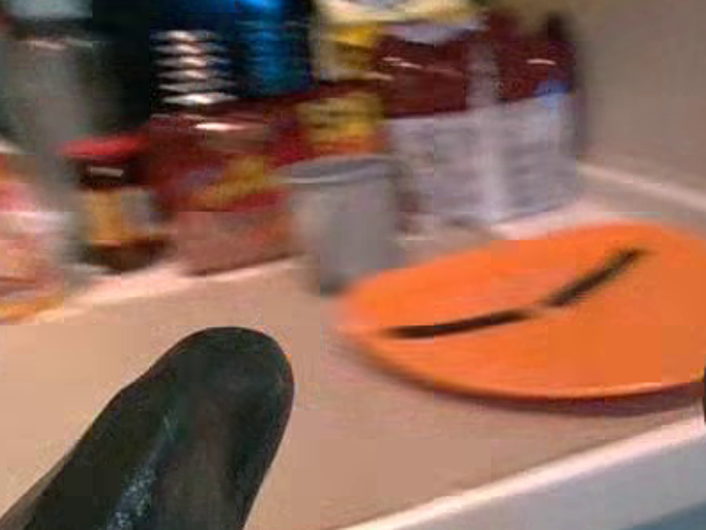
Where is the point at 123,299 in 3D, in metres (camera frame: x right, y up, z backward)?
(-0.163, -0.026, -0.542)

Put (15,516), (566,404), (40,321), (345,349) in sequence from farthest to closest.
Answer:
(40,321)
(345,349)
(566,404)
(15,516)

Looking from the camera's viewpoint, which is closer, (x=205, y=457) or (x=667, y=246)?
(x=205, y=457)

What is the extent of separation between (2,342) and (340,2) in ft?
1.397

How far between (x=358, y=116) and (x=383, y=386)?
11.01 inches

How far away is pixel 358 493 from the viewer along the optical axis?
27.6cm

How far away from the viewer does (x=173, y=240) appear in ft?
1.862

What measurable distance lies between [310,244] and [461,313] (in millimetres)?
122

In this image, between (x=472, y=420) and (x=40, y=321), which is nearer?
(x=472, y=420)

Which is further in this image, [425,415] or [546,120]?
[546,120]

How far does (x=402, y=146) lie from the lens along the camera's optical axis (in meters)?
0.565

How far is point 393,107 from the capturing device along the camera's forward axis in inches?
22.01

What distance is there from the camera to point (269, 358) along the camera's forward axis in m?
0.099

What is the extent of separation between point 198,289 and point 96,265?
0.391ft

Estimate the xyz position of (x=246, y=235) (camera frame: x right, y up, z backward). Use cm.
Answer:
(-8.0, 2.2, -57.2)

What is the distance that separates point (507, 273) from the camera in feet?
1.442

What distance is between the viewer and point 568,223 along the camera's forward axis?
1.835 feet

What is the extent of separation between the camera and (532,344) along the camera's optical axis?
0.357 m

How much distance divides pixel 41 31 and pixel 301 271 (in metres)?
0.296

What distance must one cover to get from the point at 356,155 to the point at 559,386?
31.0cm

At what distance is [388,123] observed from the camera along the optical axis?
1.850ft

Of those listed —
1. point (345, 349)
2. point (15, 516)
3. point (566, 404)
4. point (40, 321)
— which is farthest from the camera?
point (40, 321)

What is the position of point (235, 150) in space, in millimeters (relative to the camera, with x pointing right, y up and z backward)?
(-85, 85, -553)
